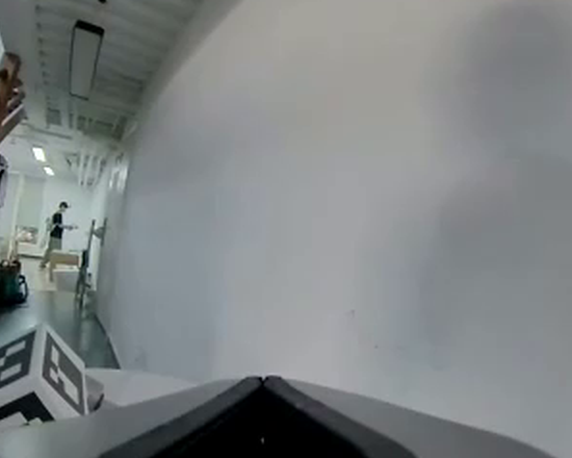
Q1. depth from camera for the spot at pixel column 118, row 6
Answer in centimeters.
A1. 160.3 centimeters.

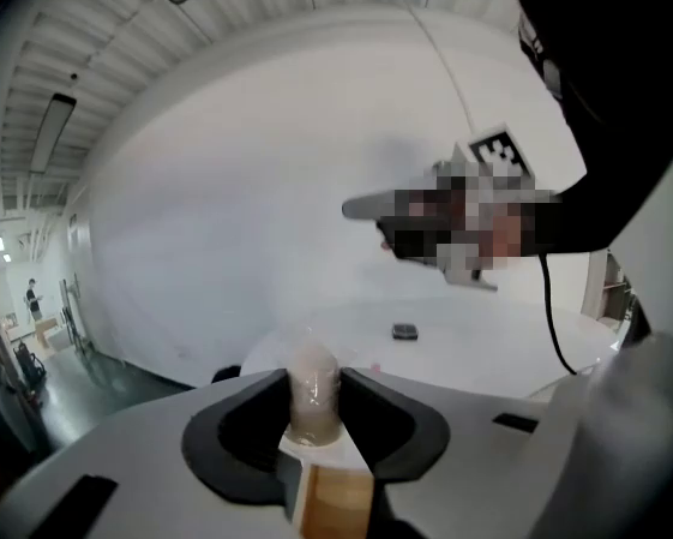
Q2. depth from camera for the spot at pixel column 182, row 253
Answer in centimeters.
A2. 80.1 centimeters.

